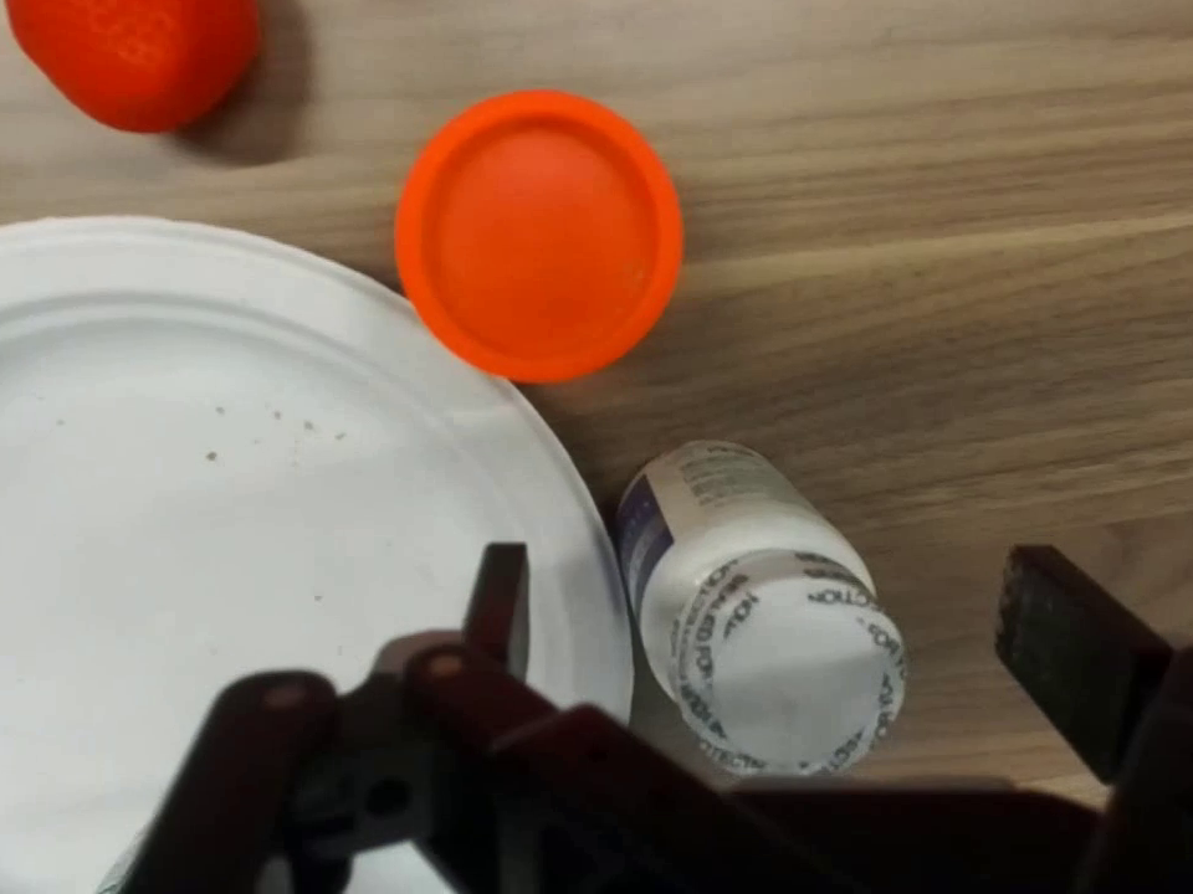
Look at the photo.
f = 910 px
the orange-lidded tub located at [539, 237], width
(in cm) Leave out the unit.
5.0
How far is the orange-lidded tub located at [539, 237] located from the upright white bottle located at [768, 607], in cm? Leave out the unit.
7.6
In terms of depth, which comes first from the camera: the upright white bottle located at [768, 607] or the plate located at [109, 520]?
upright white bottle
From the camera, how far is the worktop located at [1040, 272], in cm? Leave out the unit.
22.6
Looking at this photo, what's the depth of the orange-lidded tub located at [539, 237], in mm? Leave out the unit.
164
